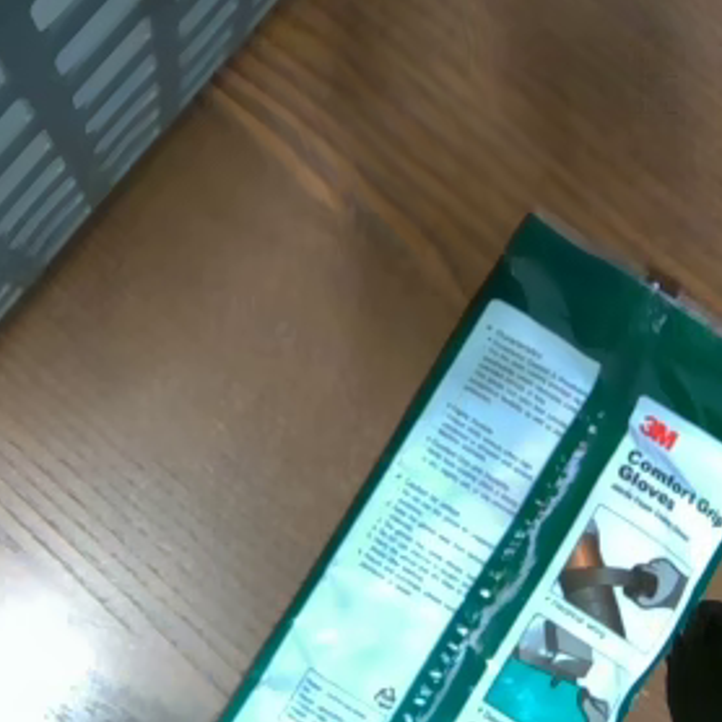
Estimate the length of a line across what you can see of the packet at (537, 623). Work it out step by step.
Physical size: about 12.9 cm
Edges: (351, 510), (640, 685)
Apparent size = sqrt((640 - 351)^2 + (685 - 510)^2) = 338 px
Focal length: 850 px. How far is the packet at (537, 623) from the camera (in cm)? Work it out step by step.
Distance from the camera = focal length * physical size / apparent size = 850 * 12.9 / 338 = 32.4 cm
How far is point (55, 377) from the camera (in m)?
0.33
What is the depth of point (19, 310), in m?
0.34
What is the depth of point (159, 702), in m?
0.32
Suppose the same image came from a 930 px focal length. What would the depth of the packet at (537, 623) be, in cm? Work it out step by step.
Distance from the camera = focal length * physical size / apparent size = 930 * 12.9 / 338 = 35.5 cm
